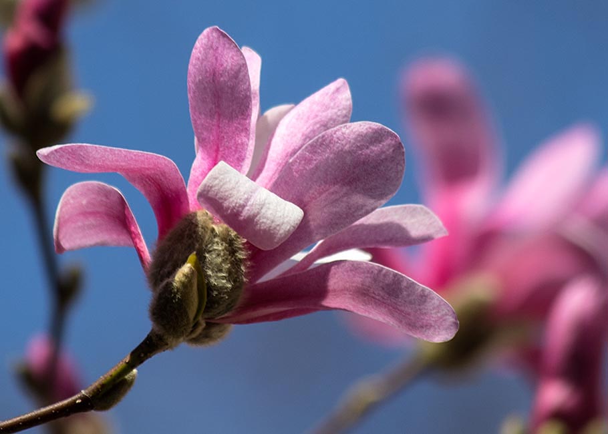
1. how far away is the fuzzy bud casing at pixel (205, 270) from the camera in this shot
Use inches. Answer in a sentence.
The camera sees the fuzzy bud casing at pixel (205, 270) at a depth of 10.7 inches.
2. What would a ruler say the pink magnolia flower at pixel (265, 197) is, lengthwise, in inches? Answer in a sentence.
The longest measurement of the pink magnolia flower at pixel (265, 197) is around 3.5 inches.
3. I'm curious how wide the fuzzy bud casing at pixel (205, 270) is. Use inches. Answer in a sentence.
Width-wise, the fuzzy bud casing at pixel (205, 270) comes in at 0.8 inches.
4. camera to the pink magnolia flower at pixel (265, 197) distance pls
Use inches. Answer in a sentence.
In this image, the depth of the pink magnolia flower at pixel (265, 197) is roughly 10.2 inches.
